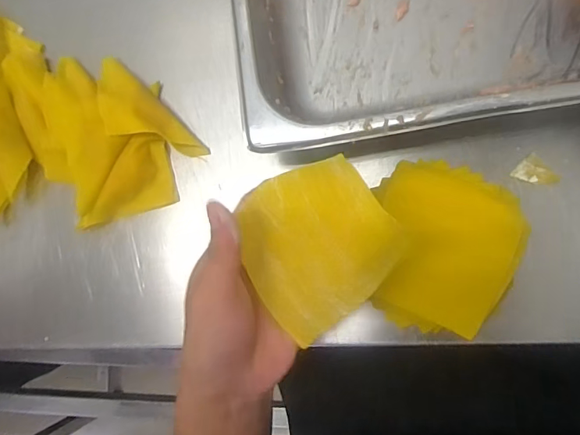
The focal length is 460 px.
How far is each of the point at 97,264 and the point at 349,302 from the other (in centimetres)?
23.9

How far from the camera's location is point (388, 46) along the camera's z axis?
1.230ft

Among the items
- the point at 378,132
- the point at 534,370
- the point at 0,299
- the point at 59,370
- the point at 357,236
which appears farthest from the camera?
the point at 59,370

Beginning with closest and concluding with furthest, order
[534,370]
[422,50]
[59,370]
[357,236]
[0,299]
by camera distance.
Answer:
[357,236] → [422,50] → [0,299] → [534,370] → [59,370]

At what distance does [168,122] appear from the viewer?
15.28 inches

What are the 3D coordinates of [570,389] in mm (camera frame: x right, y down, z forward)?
(292, 179, 459)

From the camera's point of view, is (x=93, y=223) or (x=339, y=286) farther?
(x=93, y=223)

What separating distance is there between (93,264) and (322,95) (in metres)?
0.242

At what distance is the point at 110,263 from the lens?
1.324 feet

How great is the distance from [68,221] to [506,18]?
0.405m

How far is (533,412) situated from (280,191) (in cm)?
38.8

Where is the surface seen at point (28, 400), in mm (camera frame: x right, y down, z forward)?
(-575, 405, 1050)

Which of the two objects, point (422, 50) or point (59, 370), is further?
point (59, 370)

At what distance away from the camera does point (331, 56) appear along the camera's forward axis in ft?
1.255

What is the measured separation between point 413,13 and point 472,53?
0.195 feet

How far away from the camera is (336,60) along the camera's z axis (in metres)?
0.382

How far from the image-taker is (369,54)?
1.238ft

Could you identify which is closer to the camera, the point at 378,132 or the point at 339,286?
the point at 339,286

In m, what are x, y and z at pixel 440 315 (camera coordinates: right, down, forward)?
(0.110, 0.072, 0.330)

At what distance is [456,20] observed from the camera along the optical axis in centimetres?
36.6

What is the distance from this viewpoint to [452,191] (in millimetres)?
333

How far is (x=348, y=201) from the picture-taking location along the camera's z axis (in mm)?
256

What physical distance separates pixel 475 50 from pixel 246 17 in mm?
182
